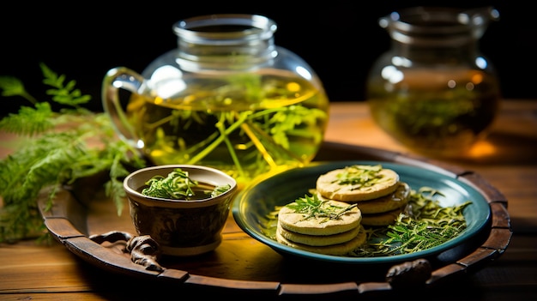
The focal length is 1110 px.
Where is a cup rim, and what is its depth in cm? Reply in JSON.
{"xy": [174, 201], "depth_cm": 76.3}
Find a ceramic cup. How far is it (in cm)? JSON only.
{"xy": [180, 213], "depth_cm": 76.9}
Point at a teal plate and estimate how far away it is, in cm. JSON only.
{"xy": [307, 178], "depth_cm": 89.4}
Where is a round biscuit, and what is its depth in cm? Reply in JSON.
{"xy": [328, 248], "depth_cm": 75.5}
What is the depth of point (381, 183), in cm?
81.7
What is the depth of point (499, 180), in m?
0.98
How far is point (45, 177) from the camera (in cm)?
88.7
